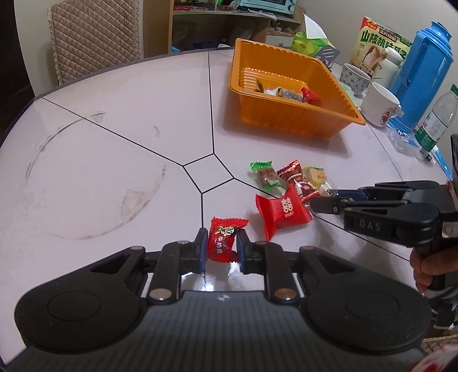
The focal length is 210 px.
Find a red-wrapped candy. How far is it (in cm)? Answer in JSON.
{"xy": [223, 230], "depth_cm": 15.1}
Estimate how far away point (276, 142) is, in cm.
30.3
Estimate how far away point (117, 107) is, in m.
0.307
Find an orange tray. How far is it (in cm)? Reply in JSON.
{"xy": [277, 66], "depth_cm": 44.1}
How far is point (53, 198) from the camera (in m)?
0.197
